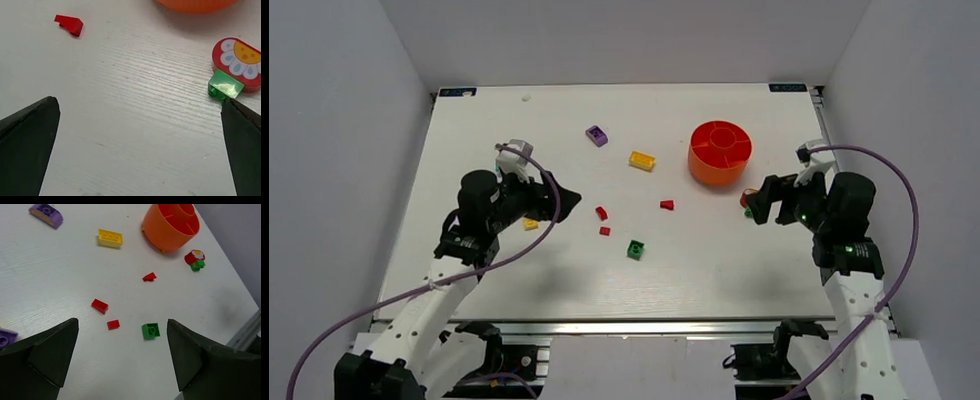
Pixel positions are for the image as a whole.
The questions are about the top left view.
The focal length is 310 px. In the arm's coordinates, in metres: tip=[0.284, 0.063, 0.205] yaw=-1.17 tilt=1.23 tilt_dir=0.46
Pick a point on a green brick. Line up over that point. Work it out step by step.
Green brick: at (226, 84)
Spot straight below the gripper: (175, 144)
Error right in the image ≈ 0.055 m
Error up in the image ≈ 0.056 m
Image right, in the arm's axes = (cos(yaw), sin(yaw)) = (cos(-1.17), sin(-1.17)) = (0.390, -0.921)
Image up, in the arm's axes = (-sin(yaw), cos(yaw)) = (0.921, 0.390)
Move = error right * image right + error up * image up = 0.055 * (0.390, -0.921) + 0.056 * (0.921, 0.390) = (0.073, -0.029) m
New position = tip + move = (0.284, 0.063) + (0.073, -0.029) = (0.357, 0.034) m
Length of the move = sqrt(0.073^2 + (-0.029)^2) = 0.079 m
Already lined up (within 0.02 m)? 0.079 >= 0.02, so no
